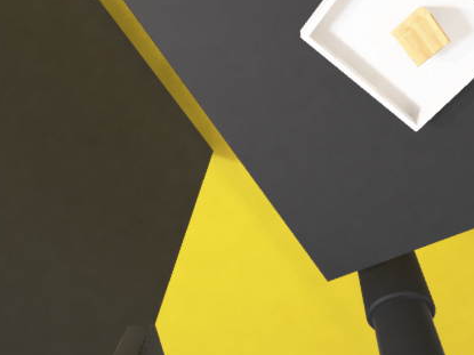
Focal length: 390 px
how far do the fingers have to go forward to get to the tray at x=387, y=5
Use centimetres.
approximately 28.3 centimetres
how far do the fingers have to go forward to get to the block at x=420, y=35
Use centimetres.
approximately 25.4 centimetres
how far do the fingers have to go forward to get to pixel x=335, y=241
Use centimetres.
approximately 29.2 centimetres
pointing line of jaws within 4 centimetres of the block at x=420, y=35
no
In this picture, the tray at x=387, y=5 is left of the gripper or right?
right
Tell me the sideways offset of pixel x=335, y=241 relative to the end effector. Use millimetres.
46 millimetres right
